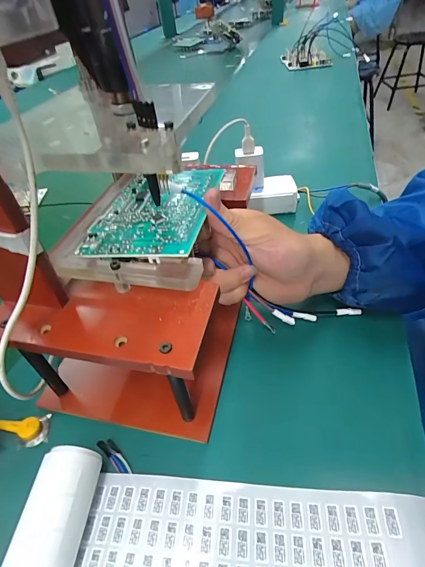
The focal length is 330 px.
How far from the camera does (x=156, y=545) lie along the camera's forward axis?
0.200 metres

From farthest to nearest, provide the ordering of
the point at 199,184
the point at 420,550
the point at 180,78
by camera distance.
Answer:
the point at 180,78 > the point at 199,184 > the point at 420,550

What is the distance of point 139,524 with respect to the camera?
209mm

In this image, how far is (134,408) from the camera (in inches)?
10.40

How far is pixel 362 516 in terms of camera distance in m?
0.201

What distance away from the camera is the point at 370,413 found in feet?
0.842

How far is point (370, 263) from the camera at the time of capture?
0.867ft

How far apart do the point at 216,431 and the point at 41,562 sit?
0.412 ft

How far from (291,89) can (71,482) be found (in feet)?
3.748

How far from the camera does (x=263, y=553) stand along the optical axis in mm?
196

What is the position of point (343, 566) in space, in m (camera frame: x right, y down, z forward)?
(0.074, 0.161, 0.187)

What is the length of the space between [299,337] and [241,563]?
17.3 centimetres

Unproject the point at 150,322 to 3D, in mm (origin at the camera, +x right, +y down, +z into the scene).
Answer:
(-39, 25, 208)

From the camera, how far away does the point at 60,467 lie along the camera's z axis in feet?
0.684

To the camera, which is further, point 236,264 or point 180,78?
point 180,78

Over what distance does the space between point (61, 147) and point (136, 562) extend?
1.896 ft

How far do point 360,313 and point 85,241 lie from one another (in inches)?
9.78

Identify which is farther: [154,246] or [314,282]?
[314,282]

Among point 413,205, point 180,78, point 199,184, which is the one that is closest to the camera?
point 199,184

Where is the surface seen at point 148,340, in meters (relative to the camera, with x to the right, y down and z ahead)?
(-0.038, 0.034, 0.198)

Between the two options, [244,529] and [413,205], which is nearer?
[244,529]

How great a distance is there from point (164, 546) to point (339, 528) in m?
0.106

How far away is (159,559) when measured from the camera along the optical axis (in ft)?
0.639
